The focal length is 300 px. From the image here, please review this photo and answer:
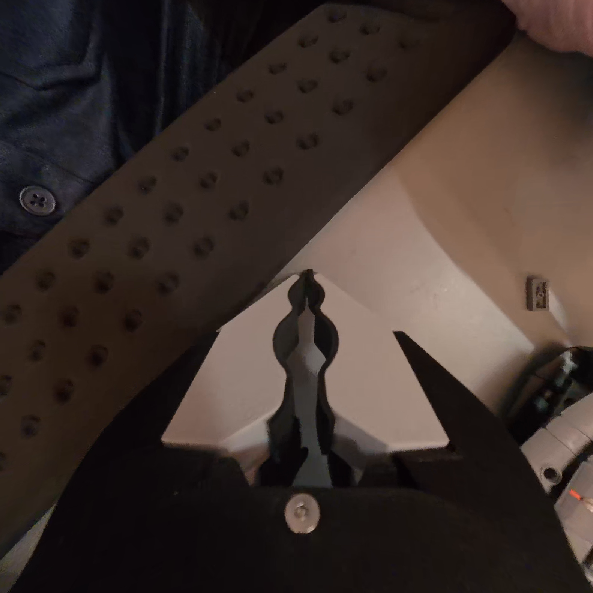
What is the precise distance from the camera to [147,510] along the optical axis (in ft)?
0.163

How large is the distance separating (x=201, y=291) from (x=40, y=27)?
0.439ft

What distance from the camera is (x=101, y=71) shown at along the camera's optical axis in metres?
0.160

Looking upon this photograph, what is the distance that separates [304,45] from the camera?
5.99 inches

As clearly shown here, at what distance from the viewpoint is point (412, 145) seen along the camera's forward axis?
6.06 inches

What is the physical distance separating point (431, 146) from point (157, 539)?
180 millimetres

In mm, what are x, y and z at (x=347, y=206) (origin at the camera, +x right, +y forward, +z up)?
(26, 155, 46)

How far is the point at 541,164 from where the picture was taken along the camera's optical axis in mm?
150

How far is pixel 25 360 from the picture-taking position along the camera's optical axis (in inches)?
5.49

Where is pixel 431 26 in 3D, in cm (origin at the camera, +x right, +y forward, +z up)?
(6.2, 13.9, 12.3)

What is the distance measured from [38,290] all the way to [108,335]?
0.039 m

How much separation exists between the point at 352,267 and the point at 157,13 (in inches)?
7.80

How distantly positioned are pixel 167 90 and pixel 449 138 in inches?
6.84

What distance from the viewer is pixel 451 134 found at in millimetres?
153

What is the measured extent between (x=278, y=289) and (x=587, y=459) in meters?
0.133

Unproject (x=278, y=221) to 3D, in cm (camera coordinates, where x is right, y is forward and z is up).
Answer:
(-0.8, 13.7, 3.4)

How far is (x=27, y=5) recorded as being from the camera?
0.441ft

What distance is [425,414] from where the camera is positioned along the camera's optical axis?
0.068m
